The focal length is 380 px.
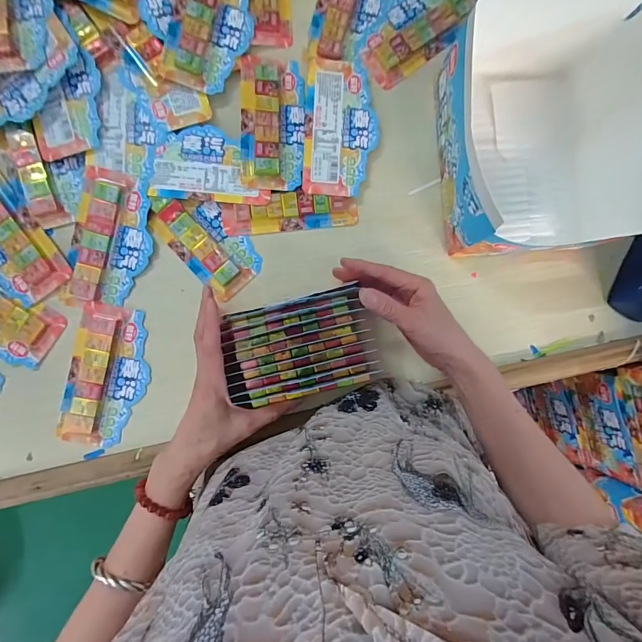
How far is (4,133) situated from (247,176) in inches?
9.62

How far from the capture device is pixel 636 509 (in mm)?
455

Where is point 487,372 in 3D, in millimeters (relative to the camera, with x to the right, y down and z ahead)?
(153, 47, 346)

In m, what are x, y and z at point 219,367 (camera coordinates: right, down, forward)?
(-0.092, 0.042, 0.339)

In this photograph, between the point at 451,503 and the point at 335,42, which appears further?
the point at 335,42

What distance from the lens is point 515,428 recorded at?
0.336 metres

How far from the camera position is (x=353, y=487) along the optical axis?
248 mm

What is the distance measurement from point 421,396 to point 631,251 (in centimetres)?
30.6

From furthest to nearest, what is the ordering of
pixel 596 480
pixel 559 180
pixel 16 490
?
pixel 596 480 > pixel 559 180 > pixel 16 490

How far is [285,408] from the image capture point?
371 mm

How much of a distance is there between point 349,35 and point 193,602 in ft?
1.701

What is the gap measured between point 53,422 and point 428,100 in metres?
0.534

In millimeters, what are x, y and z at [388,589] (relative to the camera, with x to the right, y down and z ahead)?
(30, 121, 170)

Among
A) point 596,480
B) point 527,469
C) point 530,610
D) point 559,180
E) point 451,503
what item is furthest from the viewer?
point 596,480

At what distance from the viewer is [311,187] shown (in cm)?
40.4

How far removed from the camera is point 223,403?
0.344 m

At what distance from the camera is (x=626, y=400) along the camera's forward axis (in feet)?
1.511

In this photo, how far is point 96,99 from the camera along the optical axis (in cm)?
38.3

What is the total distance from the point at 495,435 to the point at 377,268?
7.51 inches

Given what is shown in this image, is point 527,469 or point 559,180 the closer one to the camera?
point 527,469

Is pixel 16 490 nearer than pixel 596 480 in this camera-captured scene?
Yes

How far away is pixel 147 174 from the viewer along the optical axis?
390 mm

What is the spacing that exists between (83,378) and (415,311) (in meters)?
0.340
